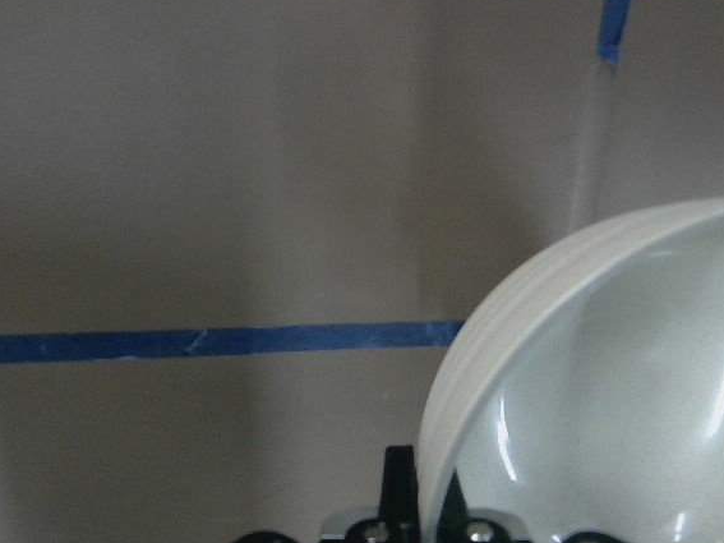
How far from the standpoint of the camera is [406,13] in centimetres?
18.5

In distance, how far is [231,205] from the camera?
0.192 meters

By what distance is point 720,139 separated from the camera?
217 millimetres

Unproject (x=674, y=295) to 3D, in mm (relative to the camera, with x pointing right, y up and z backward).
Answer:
(103, -8, -194)

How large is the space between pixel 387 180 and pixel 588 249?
7.8cm

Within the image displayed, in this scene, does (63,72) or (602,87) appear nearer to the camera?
(63,72)

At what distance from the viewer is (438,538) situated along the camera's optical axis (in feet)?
0.387

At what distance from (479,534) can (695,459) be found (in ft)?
0.410

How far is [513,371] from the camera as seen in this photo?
19.7cm

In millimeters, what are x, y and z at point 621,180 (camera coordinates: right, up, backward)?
(94, 33, -214)

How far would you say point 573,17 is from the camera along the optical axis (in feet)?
0.639

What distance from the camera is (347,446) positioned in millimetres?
226

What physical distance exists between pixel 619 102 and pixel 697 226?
0.068 metres

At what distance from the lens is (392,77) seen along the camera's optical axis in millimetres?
190

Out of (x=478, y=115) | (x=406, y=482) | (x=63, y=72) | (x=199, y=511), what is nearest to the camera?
(x=406, y=482)

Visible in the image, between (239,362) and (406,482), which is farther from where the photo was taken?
(239,362)

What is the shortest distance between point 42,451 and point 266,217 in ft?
0.367

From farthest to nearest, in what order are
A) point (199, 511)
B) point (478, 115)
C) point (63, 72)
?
point (199, 511) > point (478, 115) > point (63, 72)

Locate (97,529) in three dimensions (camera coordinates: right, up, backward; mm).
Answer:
(-96, -94, -217)

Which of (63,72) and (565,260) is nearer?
(565,260)

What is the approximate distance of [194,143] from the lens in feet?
0.607

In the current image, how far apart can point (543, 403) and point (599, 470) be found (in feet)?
0.096

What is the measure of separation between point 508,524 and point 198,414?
0.362ft
